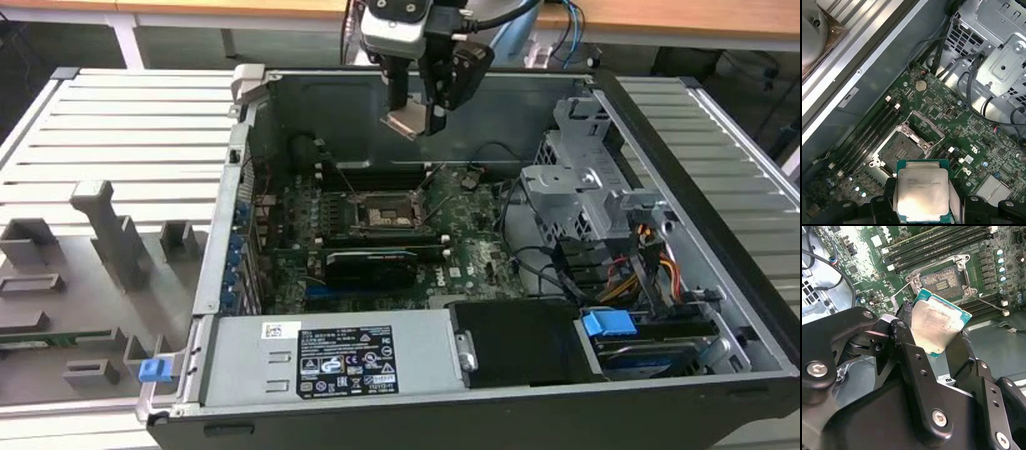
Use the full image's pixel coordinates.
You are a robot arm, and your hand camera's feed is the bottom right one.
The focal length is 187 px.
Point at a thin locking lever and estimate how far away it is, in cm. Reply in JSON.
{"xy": [899, 291], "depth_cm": 30.6}
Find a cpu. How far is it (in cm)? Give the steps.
Position in the image: (936, 322)
Edge pixels: (911, 312), (954, 336)
Apparent span = √((954 - 911)² + (336 - 312)²) = 49 px
Real span ≈ 4.0 cm
Distance = focal length × real span / apparent span = 187 × 4.0 / 49 = 15.3 cm
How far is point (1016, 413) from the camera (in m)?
0.097
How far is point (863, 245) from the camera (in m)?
0.268
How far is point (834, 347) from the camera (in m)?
0.080
